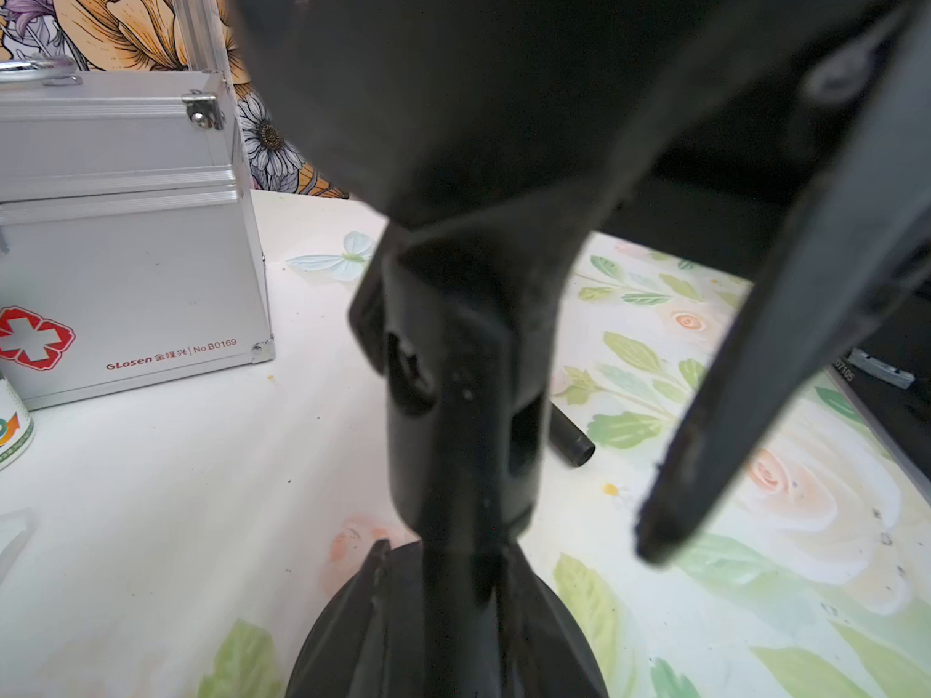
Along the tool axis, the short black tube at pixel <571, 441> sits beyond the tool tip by 0.125 m.
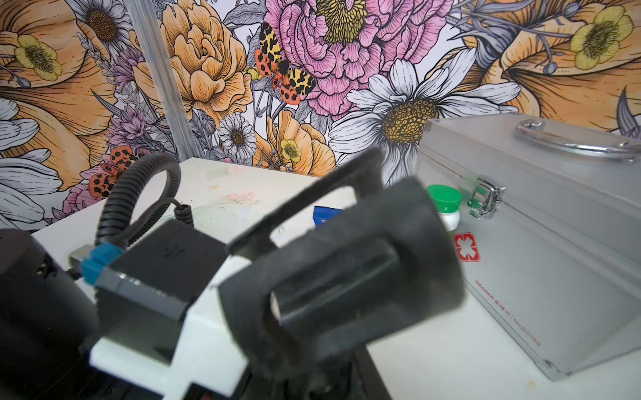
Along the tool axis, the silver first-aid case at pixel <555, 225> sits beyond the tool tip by 0.100 m.
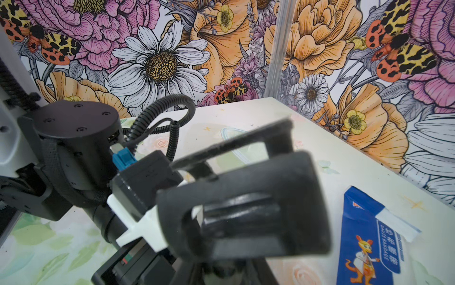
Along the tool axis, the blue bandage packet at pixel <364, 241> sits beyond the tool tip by 0.074 m.
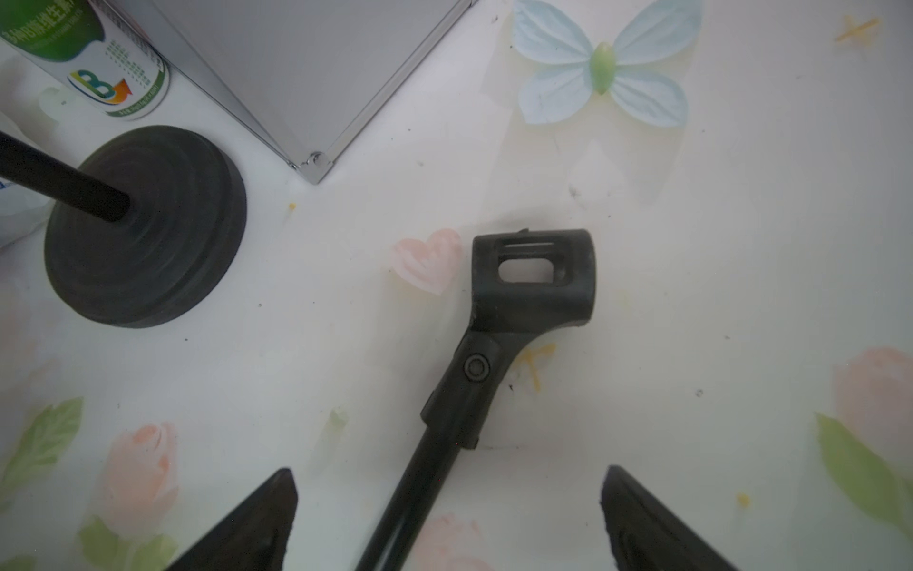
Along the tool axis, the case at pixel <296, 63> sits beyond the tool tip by 0.109 m.
